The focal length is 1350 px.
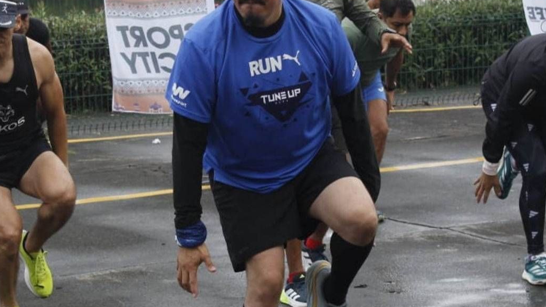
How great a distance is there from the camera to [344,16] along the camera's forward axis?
25.5 feet

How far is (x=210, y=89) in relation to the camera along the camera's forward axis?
502 centimetres

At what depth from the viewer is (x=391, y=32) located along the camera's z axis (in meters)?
7.34

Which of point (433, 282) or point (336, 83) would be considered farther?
point (433, 282)

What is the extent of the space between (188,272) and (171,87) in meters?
0.70

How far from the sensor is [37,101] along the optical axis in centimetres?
675

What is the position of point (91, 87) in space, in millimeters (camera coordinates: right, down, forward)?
(-2157, -778, 15978)

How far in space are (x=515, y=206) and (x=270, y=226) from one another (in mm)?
4999

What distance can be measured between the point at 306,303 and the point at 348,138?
175 centimetres

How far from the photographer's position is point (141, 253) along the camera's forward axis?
8529mm

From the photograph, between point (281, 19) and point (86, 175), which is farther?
point (86, 175)

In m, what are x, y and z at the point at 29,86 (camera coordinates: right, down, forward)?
(-1.20, -0.33, 6.62)

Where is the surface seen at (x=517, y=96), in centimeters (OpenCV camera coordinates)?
(130, -30, 720)

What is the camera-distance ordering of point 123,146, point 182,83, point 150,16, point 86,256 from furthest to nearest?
point 123,146
point 150,16
point 86,256
point 182,83

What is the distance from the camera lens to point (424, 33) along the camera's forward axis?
17.7 m

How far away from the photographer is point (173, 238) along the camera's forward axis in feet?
29.3

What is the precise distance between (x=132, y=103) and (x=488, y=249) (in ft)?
12.4

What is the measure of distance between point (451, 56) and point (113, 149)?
20.3 feet

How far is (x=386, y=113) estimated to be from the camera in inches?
341

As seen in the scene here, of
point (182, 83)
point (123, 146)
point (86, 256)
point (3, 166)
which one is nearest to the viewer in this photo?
point (182, 83)

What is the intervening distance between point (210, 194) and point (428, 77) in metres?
7.35

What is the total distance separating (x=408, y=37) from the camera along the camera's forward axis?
9669 millimetres

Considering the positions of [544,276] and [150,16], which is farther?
[150,16]
